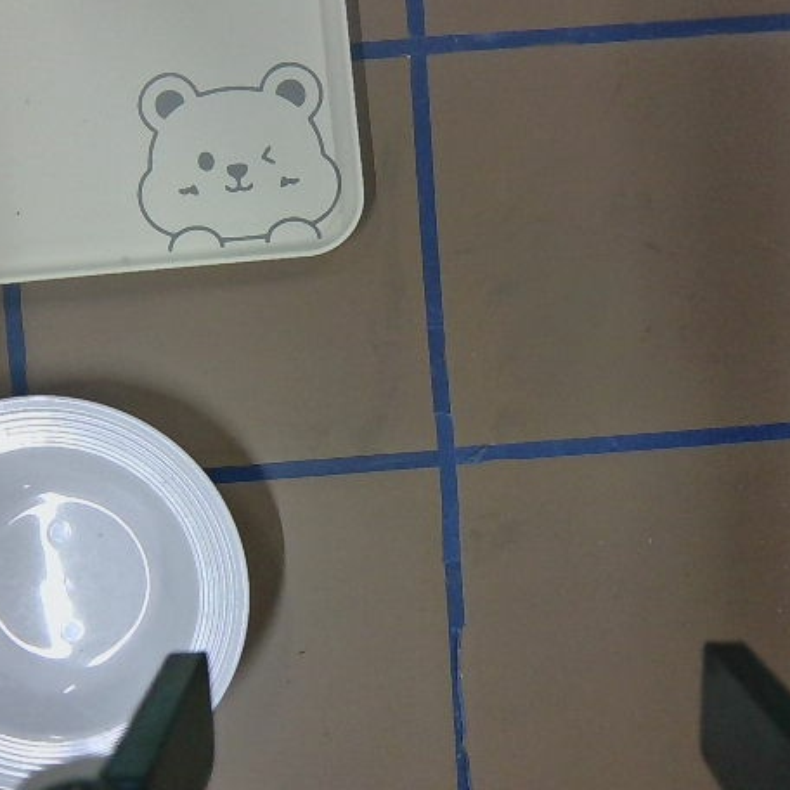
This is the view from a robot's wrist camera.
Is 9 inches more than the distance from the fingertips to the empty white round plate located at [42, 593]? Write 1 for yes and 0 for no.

0

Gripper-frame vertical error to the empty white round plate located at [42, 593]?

4.1 inches down

